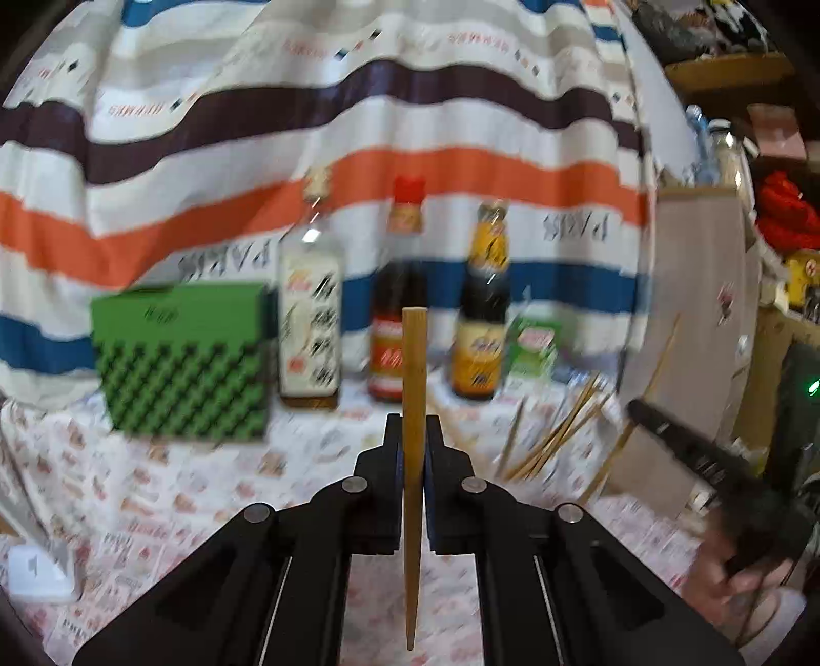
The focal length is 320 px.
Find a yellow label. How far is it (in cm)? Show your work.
Location: (479, 343)
Endpoints: (474, 393), (481, 322)
Apparent size = √((481 - 474)² + (393 - 322)²) = 71 px
Real size ≈ 8.7 cm
Distance from the camera = focal length × real size / apparent size = 320 × 8.7 / 71 = 39.2 cm
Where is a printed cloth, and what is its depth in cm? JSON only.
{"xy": [254, 102], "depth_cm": 23.0}
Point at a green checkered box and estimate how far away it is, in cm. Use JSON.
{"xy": [180, 354], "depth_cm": 21.3}
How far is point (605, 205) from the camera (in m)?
0.319
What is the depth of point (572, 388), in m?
0.430
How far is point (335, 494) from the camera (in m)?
0.075
